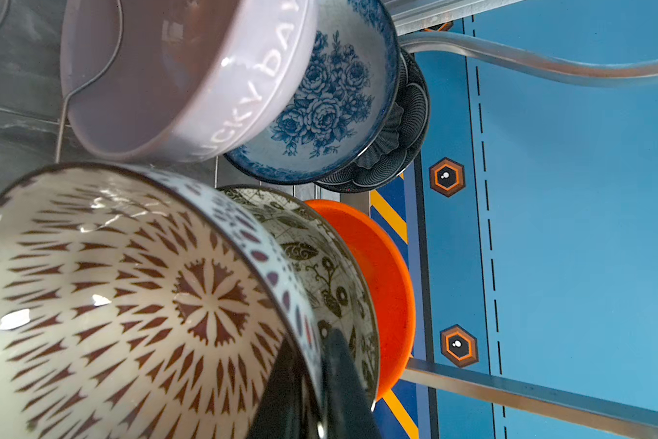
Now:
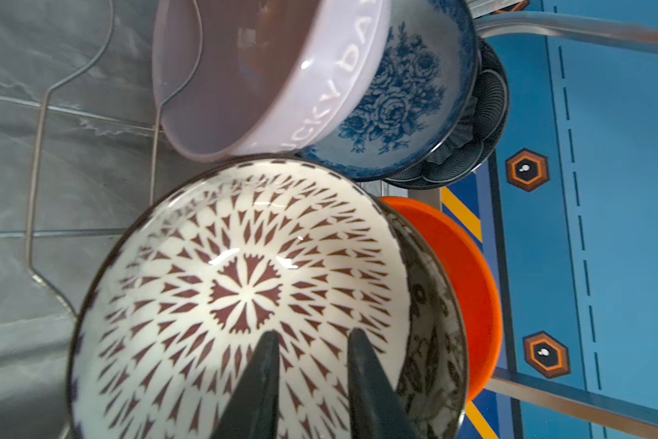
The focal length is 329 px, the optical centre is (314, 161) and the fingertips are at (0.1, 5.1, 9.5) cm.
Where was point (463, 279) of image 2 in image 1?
[383, 280]
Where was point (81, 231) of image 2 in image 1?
out of view
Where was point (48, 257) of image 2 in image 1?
out of view
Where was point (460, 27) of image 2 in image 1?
[387, 42]
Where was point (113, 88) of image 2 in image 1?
[2, 74]
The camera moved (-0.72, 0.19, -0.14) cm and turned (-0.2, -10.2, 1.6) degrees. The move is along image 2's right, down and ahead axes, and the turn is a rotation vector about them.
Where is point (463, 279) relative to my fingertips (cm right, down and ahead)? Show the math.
Match in image 1: (383, 280)
Lens distortion: small
Without the rotation = (383, 280) rotated by (0.2, 10.2, -1.6) degrees = (451, 282)
Shift in x = 451 - 463 = -12 px
Pixels from centre = 451 - 314 = 137 px
Depth = (focal length * move right - pixels from centre * move ahead) / shift = (329 * (-0.72) - 137 * (-0.14)) / (-12) = (-236.88 - (-19.18)) / (-12) = -217.7 / (-12) = 18.1 cm
Right of the camera: about 8.3 cm
Down from the camera: about 6.1 cm
From the fingertips = (right, down, depth) - fingertips = (8.3, 6.1, 18.1) - (0.1, 5.1, 9.5) = (8.2, 1.0, 8.6) cm
Would the fingertips close on that exact spot? no
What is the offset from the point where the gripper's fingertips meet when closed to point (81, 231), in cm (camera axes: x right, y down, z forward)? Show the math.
Match in image 1: out of view, so can't triangulate
Estimated depth: about 15.2 cm
Right of the camera: about -10.8 cm
Down from the camera: about 3.0 cm
From the fingertips = (right, down, depth) - fingertips = (-10.8, 3.0, 15.2) - (0.1, 5.1, 9.5) = (-10.9, -2.1, 5.7) cm
Would the fingertips close on that exact spot? no
